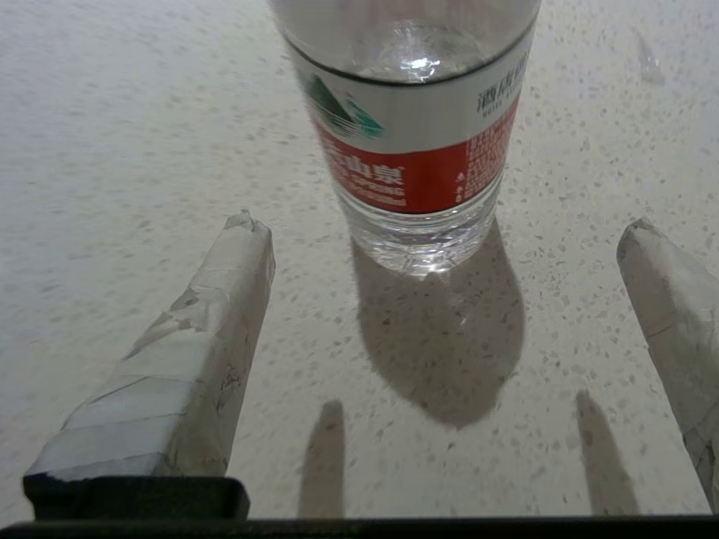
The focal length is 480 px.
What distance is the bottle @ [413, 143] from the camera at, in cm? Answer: ~12.2 cm
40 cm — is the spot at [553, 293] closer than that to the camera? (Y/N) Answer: Y
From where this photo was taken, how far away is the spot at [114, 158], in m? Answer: ~0.256 m
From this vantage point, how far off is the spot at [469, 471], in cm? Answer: ~17.9 cm
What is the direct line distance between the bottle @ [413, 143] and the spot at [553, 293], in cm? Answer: ~11.0 cm
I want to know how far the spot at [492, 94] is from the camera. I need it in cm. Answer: ~11.5 cm
